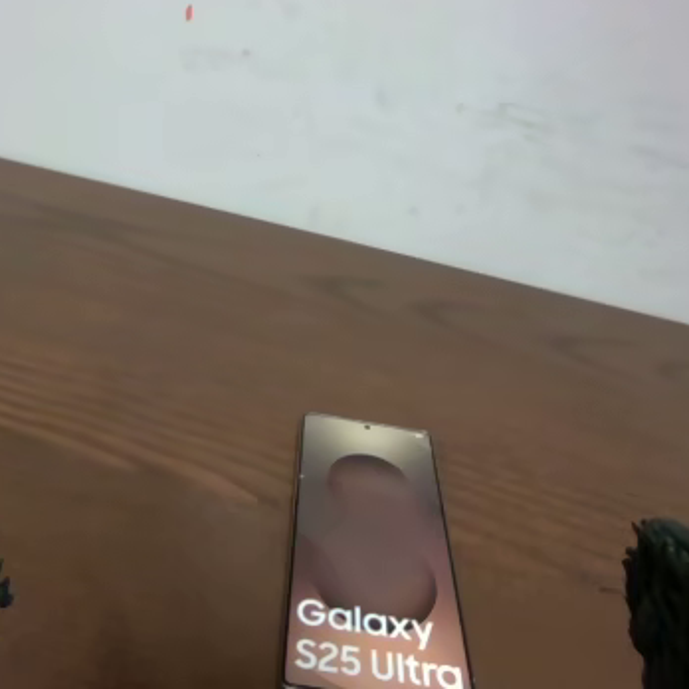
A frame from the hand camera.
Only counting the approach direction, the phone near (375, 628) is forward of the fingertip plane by 11.1 cm.
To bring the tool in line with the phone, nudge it right.
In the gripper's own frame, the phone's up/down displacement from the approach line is 15.1 cm down.
